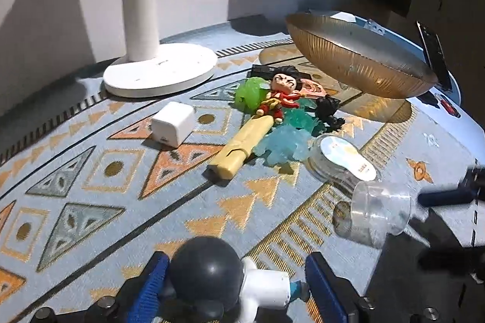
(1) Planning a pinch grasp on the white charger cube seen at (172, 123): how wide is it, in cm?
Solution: 4.0
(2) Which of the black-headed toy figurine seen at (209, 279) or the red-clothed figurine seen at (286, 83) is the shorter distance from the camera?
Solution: black-headed toy figurine
